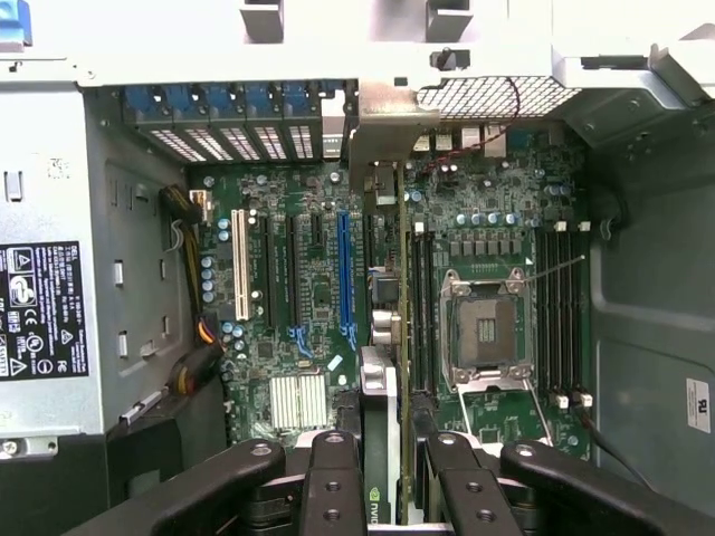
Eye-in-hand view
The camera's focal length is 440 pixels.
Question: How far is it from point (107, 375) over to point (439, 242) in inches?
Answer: around 9.9in

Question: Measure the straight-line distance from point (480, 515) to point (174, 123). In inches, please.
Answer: around 9.6in

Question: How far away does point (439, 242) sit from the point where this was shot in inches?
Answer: around 14.2in

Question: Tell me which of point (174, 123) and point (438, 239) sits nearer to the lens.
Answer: point (174, 123)

